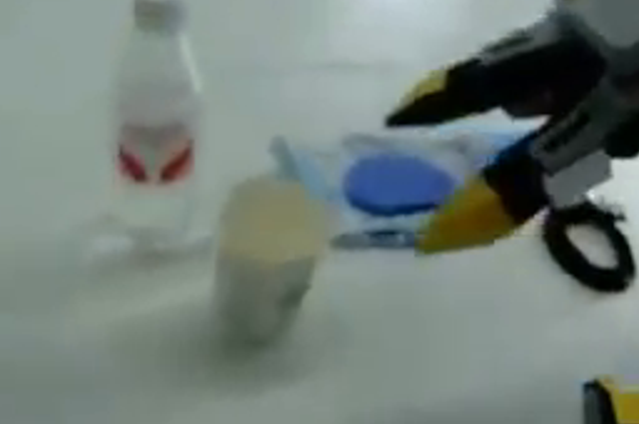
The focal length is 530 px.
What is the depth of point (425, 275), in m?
0.378
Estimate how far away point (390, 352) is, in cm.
31.6
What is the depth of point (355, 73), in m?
0.649
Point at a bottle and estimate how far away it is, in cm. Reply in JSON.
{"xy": [156, 91], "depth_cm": 29.0}
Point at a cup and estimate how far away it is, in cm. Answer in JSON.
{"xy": [273, 240], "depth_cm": 27.7}
